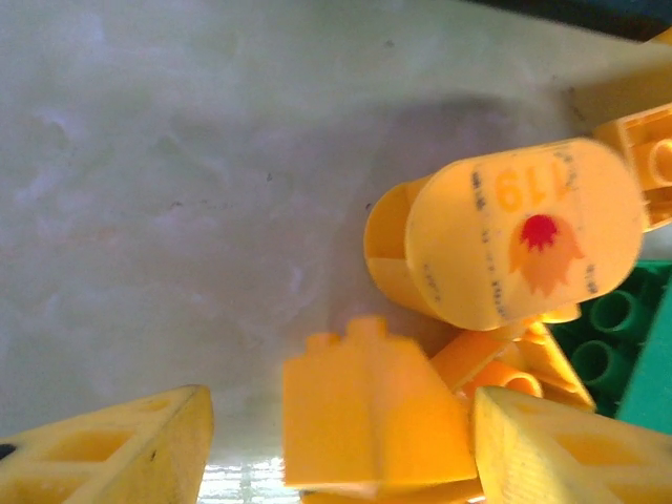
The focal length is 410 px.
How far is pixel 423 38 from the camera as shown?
121mm

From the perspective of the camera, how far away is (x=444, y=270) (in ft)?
0.290

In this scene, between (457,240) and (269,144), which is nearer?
(457,240)

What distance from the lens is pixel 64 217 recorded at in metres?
0.099

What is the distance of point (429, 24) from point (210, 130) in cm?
7.2

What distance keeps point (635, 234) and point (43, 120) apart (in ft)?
0.480

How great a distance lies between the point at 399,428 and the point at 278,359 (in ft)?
0.130

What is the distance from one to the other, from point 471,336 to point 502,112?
0.070m

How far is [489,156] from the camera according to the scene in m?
0.091

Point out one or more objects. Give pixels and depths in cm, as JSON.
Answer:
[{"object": "blurred orange-yellow brick", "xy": [368, 403], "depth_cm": 8.6}, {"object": "printed sticker", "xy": [515, 232], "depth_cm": 9.2}]

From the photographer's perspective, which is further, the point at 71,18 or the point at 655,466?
the point at 71,18

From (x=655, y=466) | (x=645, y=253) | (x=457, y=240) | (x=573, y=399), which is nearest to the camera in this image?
(x=655, y=466)

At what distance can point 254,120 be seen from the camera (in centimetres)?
11.0

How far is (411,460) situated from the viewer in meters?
0.084

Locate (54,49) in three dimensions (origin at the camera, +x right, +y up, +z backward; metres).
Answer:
(-0.068, 0.049, -0.099)

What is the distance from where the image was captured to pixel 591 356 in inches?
4.74

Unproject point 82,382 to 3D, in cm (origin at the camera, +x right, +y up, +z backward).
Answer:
(-6.2, -3.2, -10.0)

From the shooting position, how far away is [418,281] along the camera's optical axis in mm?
87
